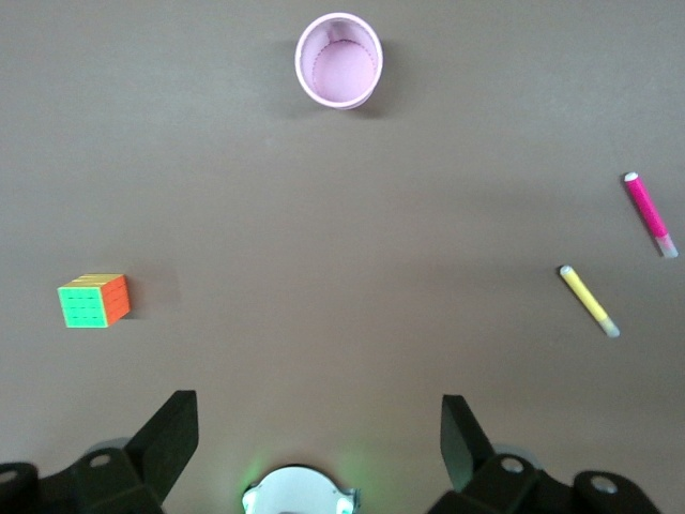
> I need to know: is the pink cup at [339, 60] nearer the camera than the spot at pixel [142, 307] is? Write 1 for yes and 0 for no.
1
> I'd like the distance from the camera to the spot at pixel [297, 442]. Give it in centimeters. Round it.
Roughly 68 centimeters from the viewpoint.
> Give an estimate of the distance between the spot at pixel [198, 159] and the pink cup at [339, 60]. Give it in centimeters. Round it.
Close to 22 centimeters.
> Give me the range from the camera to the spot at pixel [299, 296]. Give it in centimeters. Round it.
60 centimeters or so.
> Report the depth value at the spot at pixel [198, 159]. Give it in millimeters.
The depth is 556 millimeters.
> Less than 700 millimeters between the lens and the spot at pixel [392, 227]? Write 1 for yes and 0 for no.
1
